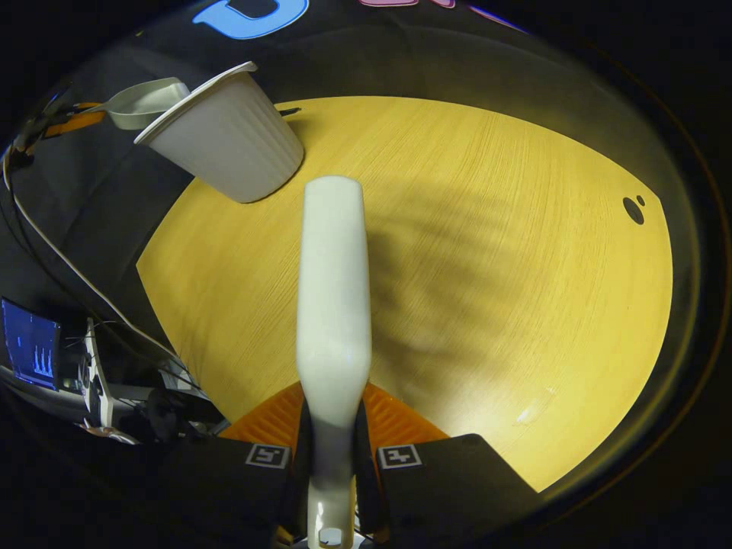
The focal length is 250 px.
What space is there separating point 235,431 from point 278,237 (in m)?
0.345

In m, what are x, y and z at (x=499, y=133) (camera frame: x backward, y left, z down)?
(-0.328, -0.261, -0.292)

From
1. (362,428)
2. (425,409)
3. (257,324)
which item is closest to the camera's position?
(362,428)

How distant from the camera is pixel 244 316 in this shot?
33.8 centimetres

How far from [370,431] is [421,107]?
0.614m

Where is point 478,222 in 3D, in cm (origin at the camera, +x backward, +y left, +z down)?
(-28.4, -14.6, -7.5)

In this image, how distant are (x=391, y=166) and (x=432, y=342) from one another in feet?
0.992

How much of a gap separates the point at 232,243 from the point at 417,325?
1.186 ft

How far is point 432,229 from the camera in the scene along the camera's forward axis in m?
0.299

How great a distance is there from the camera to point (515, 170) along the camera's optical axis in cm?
29.4

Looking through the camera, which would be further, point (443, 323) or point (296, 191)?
point (296, 191)

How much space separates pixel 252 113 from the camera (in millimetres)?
282

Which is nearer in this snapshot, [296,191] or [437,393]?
[437,393]

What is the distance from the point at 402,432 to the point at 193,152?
460 millimetres

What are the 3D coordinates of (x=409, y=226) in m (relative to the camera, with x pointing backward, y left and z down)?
(-0.311, -0.057, -0.070)

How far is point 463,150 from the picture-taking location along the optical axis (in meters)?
0.338

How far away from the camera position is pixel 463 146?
13.42 inches

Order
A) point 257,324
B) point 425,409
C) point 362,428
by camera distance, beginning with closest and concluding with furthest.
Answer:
point 362,428, point 425,409, point 257,324

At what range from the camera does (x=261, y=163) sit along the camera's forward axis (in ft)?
1.189

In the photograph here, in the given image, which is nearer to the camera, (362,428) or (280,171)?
(362,428)

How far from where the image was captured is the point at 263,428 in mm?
82

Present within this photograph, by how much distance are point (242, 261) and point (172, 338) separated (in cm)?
25.7

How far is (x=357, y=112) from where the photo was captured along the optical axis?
1.526ft
